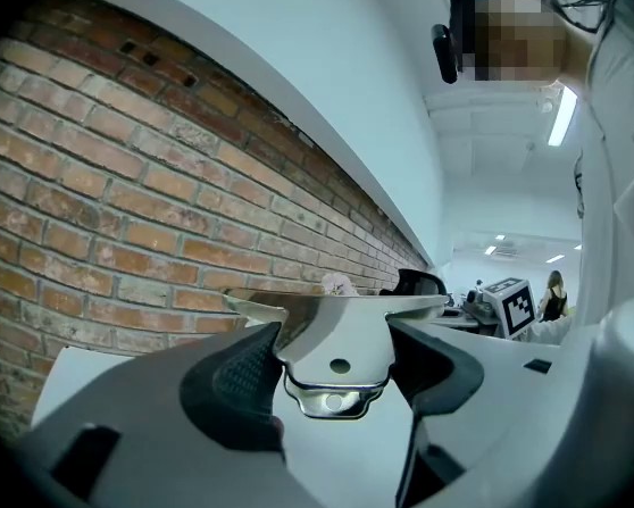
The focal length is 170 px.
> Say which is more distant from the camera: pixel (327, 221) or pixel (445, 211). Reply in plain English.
My answer is pixel (445, 211).
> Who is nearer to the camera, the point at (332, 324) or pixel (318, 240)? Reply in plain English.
Should be the point at (332, 324).
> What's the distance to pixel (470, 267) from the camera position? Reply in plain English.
Somewhere near 342.8 cm.
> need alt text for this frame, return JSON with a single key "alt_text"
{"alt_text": "Wide-angle gripper view of a shiny metal object between black jaws, with a brick wall on the left and a white room behind"}
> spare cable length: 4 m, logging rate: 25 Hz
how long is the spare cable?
4 m
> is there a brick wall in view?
Yes, on the left.
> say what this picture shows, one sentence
A fisheye view from a gripper with black fingertips around a shiny metal piece, next to a brick wall, with a bright white room and a person with long hair in the background.
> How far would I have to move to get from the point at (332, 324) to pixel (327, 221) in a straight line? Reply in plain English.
I'd say 56.8 cm.
